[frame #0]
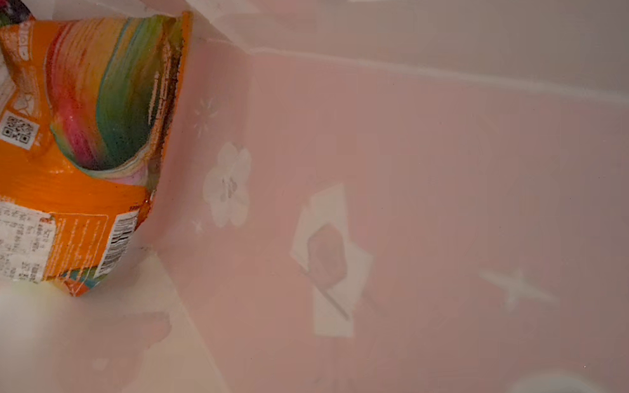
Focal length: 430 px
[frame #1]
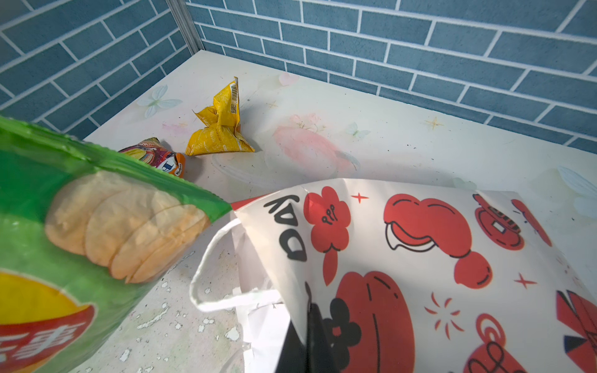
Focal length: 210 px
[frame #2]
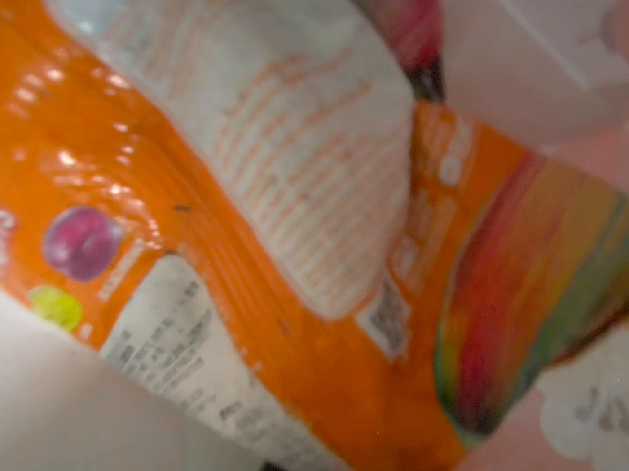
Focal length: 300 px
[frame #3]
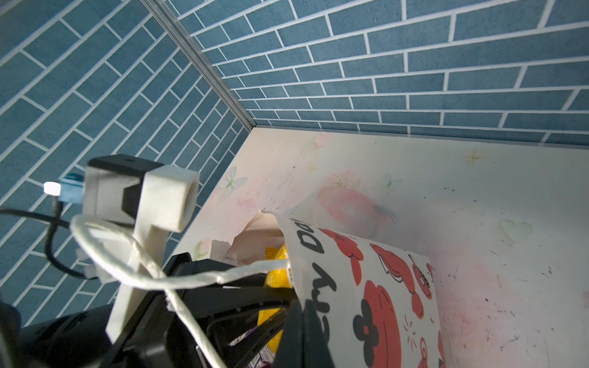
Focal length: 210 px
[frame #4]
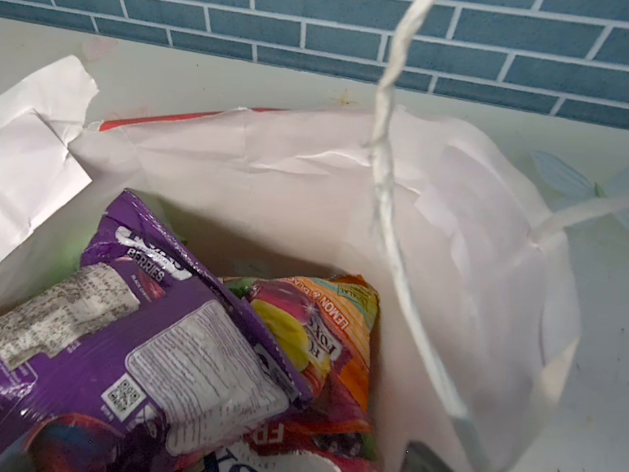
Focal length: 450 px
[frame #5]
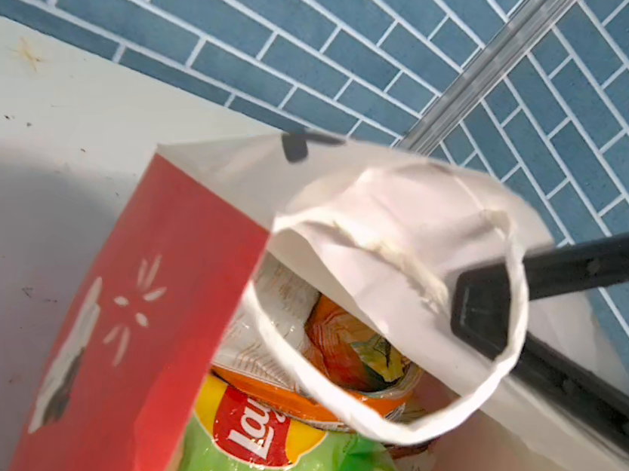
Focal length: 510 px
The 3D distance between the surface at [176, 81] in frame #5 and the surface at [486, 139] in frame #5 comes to 17 inches.
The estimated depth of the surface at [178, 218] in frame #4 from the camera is 10 inches.
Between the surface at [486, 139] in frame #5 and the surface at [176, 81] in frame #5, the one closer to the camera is the surface at [176, 81] in frame #5.
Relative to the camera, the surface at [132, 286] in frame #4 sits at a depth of 8 inches.
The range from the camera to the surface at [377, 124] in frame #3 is 20 inches.
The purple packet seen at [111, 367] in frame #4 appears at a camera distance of 6 inches.
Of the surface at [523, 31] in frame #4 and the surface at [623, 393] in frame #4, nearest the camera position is the surface at [623, 393] in frame #4.
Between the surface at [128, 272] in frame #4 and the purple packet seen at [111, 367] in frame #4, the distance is 2 inches.
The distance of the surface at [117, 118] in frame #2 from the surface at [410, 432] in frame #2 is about 3 inches.
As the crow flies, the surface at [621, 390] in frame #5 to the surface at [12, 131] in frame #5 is 16 inches.
